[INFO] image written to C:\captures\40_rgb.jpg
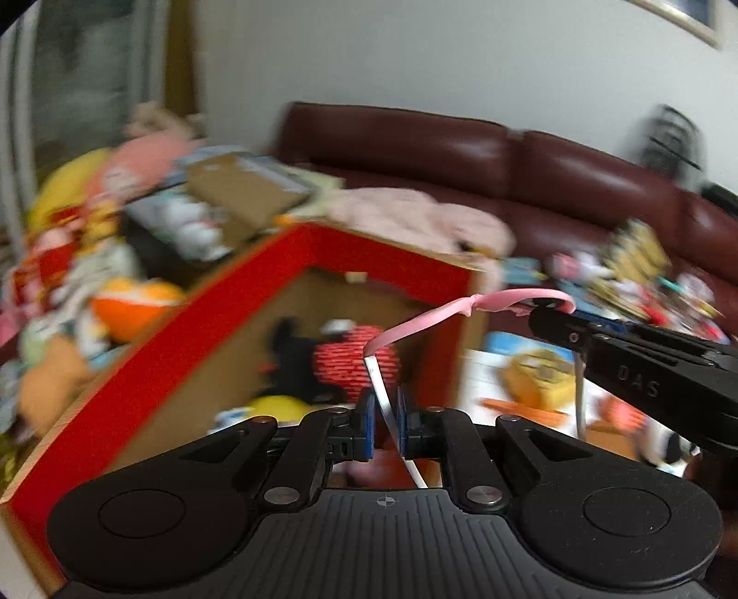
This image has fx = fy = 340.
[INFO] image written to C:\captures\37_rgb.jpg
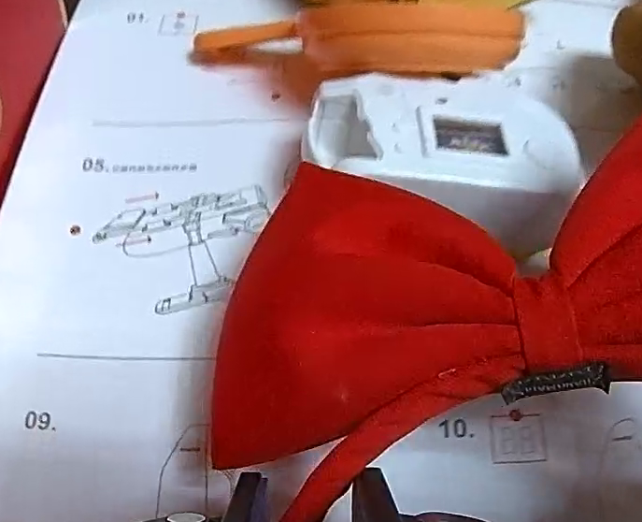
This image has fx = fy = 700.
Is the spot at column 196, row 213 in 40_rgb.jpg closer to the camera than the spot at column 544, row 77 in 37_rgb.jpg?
Nope

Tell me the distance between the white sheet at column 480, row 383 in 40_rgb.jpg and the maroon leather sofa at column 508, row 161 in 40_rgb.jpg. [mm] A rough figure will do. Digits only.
875

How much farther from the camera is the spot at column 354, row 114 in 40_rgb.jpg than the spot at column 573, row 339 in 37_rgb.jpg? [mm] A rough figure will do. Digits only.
1039

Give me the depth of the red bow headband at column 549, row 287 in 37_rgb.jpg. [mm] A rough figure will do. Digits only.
144

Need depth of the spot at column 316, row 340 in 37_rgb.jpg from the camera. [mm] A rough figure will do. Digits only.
155

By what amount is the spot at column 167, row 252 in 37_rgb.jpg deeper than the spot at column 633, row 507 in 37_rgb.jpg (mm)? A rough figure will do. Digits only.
56

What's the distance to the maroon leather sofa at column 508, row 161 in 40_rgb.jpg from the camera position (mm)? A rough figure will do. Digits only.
1084

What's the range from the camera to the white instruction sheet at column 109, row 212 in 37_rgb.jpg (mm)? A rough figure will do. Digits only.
263

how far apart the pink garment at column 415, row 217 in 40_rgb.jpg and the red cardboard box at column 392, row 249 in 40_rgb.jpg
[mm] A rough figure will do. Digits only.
601

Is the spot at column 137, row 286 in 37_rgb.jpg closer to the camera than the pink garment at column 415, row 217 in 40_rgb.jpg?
Yep

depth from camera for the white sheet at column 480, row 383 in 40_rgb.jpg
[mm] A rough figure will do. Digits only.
578

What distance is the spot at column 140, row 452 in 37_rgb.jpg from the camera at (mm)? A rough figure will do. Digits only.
209

